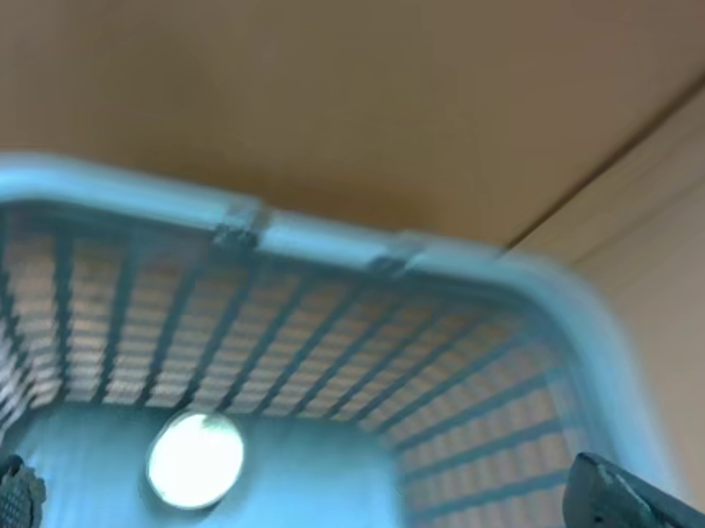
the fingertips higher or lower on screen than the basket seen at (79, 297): lower
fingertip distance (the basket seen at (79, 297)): 10.6 in
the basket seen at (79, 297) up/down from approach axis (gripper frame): down by 2.8 in
